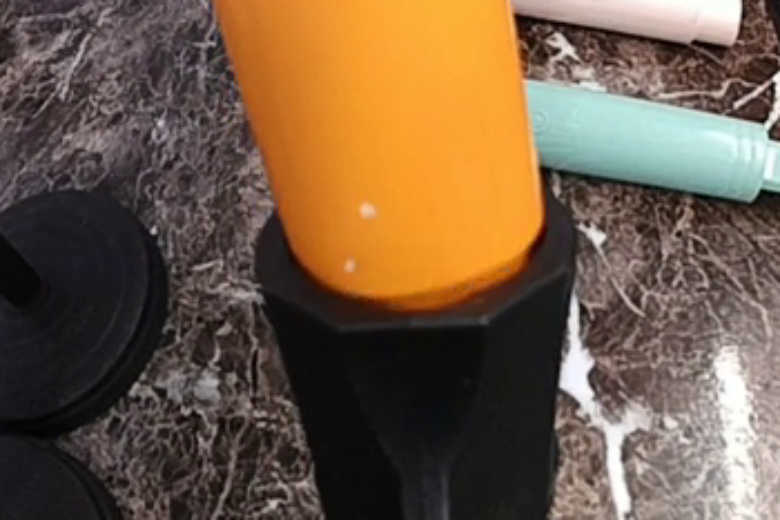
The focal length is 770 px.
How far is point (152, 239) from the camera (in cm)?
29.9
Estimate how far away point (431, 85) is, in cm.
7.3
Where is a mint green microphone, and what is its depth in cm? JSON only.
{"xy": [596, 135], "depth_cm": 28.3}
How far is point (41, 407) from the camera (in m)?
0.253
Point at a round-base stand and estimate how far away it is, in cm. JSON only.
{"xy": [41, 369], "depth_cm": 26.0}
